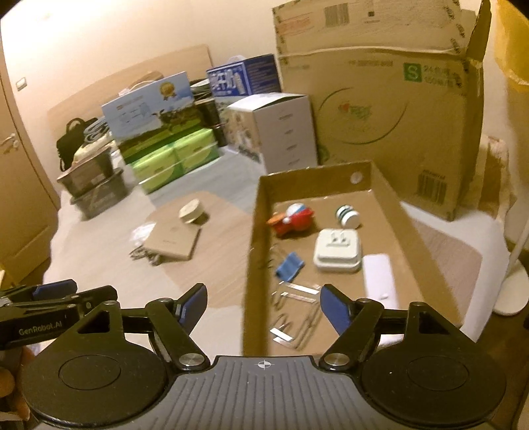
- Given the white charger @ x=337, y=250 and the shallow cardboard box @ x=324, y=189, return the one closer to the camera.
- The white charger
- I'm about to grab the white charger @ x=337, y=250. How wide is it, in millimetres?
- About 63 millimetres
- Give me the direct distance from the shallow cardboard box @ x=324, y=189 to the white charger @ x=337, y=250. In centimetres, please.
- About 17.0 centimetres
